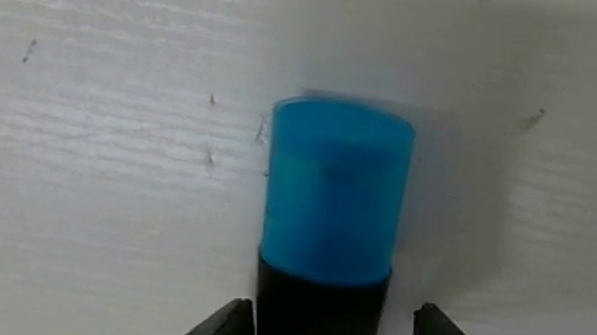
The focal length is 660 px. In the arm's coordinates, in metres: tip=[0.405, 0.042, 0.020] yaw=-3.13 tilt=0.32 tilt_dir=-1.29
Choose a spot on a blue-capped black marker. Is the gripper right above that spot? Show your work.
Blue-capped black marker: pixel (339, 152)
Where the gripper would land: (330, 315)
Gap right in the image ≈ 0.004 m
Gap up in the image ≈ 0.046 m
Image right, in the arm's axes = (cos(yaw), sin(yaw)) = (cos(-3.13), sin(-3.13)) = (-1.000, -0.012)
Image up, in the arm's axes = (-sin(yaw), cos(yaw)) = (0.012, -1.000)
Move = gap right × image right + gap up × image up = 0.004 × (-1.000, -0.012) + 0.046 × (0.012, -1.000) = (-0.003, -0.046) m
New position = tip + move = (0.405, 0.042) + (-0.003, -0.046) = (0.402, -0.004) m
Length of the move = √((-0.003)² + (-0.046)²) = 0.046 m
Lined up (within 0.02 m)? 0.046 ≥ 0.02, so no
